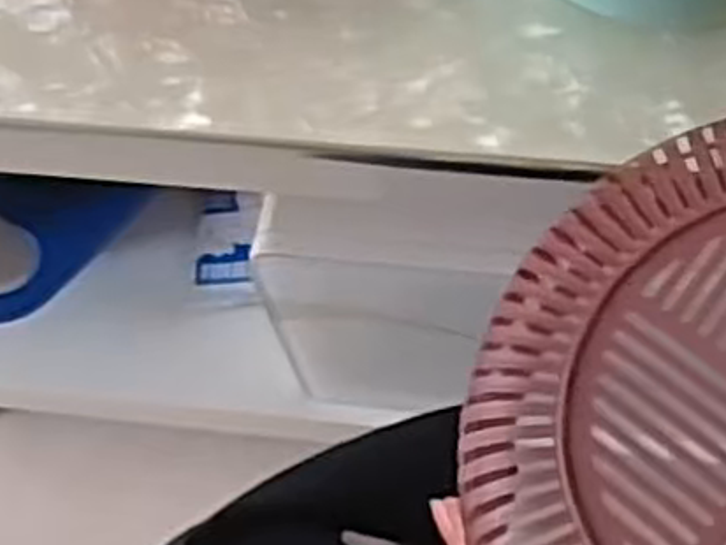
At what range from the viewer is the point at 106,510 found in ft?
2.98

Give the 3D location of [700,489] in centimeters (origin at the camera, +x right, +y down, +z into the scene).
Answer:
(7.9, 5.1, 28.3)

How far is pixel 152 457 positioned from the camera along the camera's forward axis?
0.92m

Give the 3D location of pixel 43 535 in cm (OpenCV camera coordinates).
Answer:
(-22.0, 17.9, 89.1)

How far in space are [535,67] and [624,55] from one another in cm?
3.6

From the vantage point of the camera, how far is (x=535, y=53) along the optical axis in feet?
1.48

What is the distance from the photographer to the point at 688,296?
0.30 m

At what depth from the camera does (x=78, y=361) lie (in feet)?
2.81

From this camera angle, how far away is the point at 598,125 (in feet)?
1.43

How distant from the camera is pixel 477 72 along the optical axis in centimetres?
44.8

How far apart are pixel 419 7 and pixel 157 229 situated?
384 mm

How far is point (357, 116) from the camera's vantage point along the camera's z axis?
44.6cm

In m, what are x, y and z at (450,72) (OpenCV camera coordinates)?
(0.033, -0.076, 0.449)

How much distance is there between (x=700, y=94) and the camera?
43.6 cm
